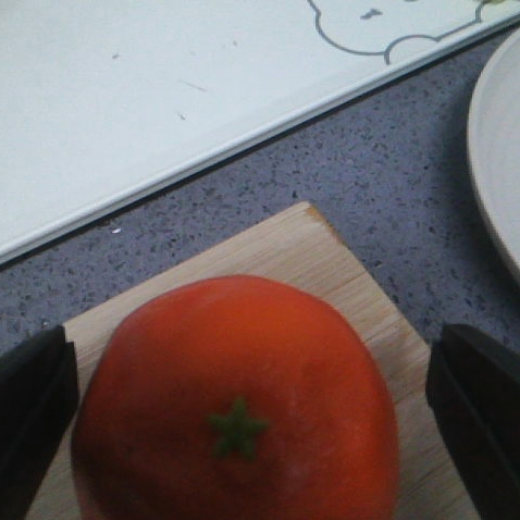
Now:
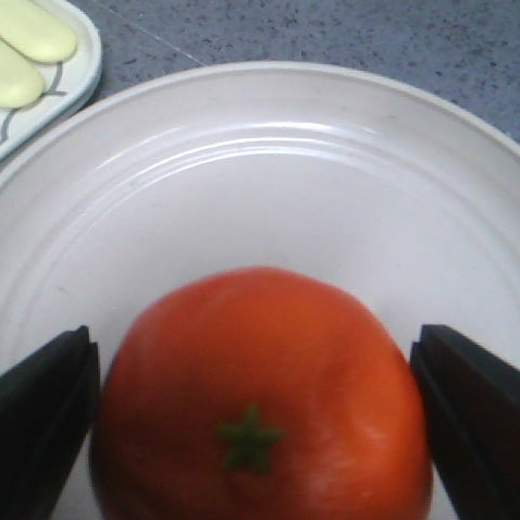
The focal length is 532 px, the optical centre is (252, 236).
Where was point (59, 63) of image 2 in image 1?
out of view
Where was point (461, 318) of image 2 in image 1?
out of view
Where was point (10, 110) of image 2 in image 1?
out of view
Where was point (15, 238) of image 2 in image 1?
[519, 71]
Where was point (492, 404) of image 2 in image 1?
on the gripper
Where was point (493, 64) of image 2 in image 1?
out of view
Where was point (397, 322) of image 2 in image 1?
out of view
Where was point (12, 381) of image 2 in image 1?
on the gripper
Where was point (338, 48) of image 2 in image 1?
out of view
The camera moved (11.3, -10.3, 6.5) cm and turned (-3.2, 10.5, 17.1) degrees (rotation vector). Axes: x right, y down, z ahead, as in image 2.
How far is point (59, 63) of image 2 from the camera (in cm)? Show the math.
In image 1: out of view, so can't triangulate
Depth by eye ≈ 21.0 cm
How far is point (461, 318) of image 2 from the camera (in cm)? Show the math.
In image 1: out of view, so can't triangulate
Depth by eye ≈ 16.5 cm
